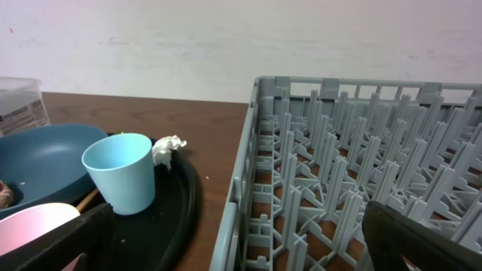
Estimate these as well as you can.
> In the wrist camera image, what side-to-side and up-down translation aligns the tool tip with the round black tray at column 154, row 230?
Left by 10.2 cm, then down by 15.5 cm
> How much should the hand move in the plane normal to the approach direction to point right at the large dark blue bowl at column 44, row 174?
Left by 30.4 cm, then down by 14.1 cm
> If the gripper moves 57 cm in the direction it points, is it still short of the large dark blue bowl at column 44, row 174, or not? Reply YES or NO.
NO
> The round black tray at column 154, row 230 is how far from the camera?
29.2 cm
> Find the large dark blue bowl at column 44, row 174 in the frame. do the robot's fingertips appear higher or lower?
Lower
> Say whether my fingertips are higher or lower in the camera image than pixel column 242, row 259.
Higher
